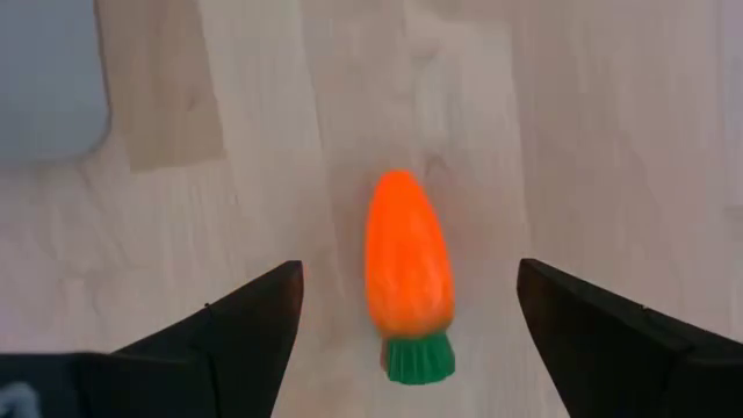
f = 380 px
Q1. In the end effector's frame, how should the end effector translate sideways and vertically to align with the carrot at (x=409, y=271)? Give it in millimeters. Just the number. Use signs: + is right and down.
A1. [5, 24]

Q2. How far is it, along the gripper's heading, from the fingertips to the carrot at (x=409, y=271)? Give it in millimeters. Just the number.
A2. 42

